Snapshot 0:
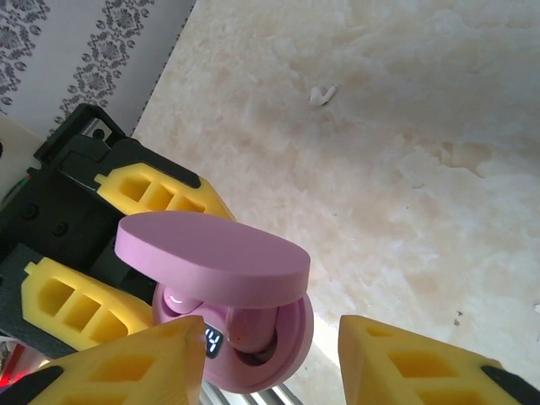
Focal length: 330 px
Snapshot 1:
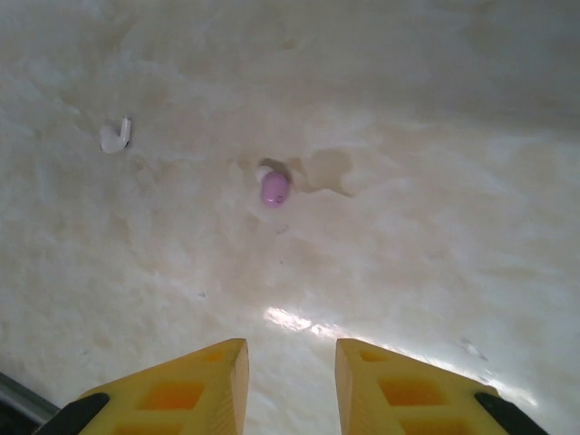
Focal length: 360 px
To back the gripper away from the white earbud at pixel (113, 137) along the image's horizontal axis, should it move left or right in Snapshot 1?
right
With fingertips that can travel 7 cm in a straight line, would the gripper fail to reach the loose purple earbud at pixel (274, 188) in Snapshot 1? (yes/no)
yes
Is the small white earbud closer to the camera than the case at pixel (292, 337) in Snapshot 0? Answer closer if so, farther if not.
farther
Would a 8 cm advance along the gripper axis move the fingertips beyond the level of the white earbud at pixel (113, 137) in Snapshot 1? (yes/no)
no
